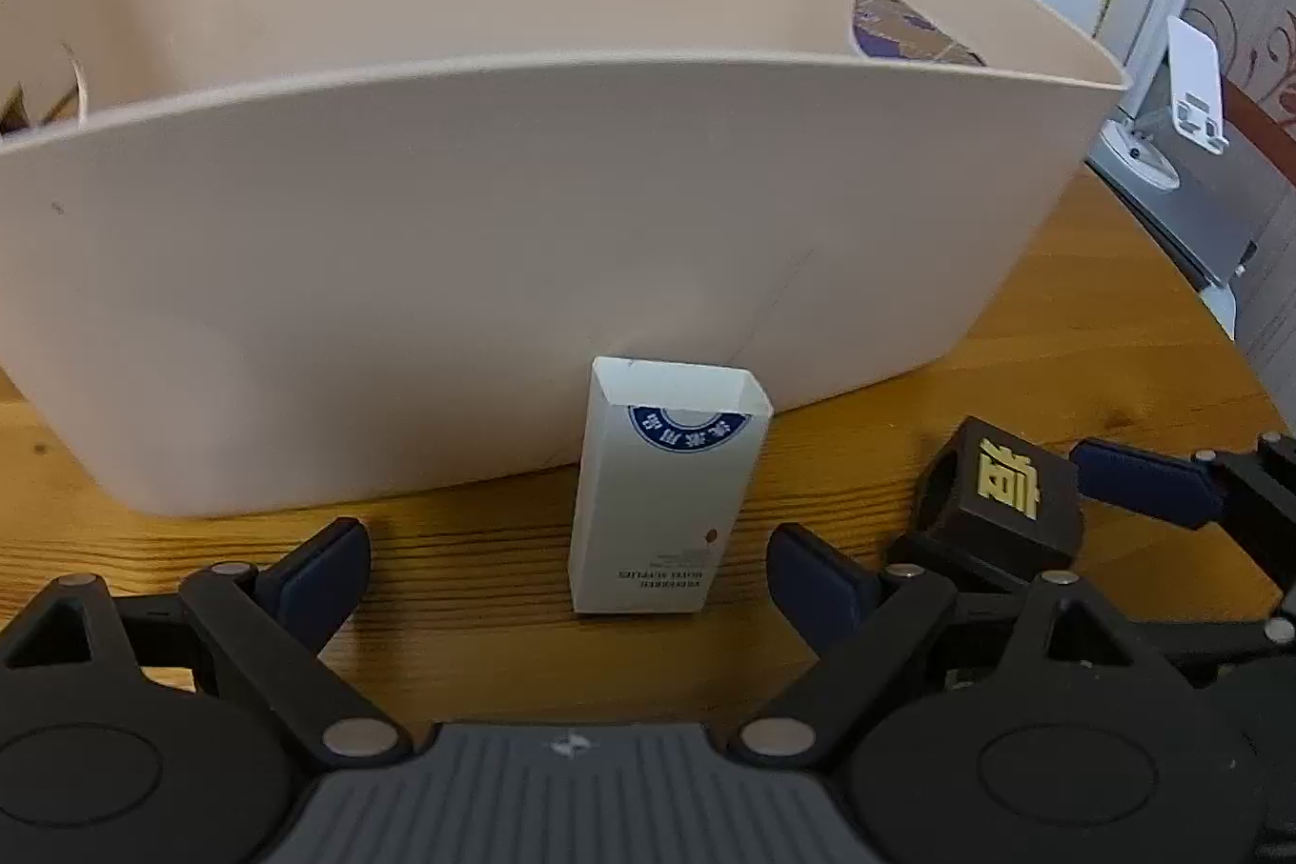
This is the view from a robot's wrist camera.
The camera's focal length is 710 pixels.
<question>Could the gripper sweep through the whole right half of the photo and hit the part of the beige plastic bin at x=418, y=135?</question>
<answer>No</answer>
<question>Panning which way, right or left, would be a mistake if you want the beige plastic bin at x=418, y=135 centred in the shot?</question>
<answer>Right</answer>
